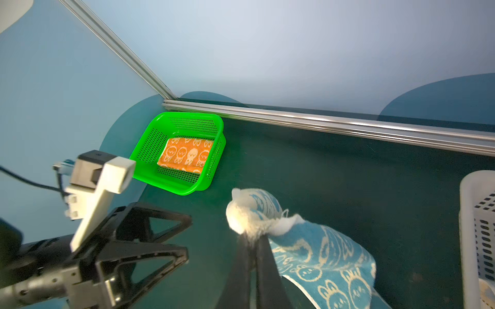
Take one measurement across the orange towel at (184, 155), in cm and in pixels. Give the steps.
True span ≈ 12.7 cm
Opposite edges: (181, 170), (188, 138)
Span in pixels = √((188 − 181)² + (170 − 138)²) = 33 px
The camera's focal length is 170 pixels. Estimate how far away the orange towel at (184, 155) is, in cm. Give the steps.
Depth = focal length × true span ÷ span in pixels = 170 × 12.7 ÷ 33 = 65.4 cm
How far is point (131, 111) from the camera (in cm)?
67.3
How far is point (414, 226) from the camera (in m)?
0.356
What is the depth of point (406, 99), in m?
0.364
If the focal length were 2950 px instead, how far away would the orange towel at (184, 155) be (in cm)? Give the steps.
Depth = focal length × true span ÷ span in pixels = 2950 × 12.7 ÷ 33 = 1135.3 cm
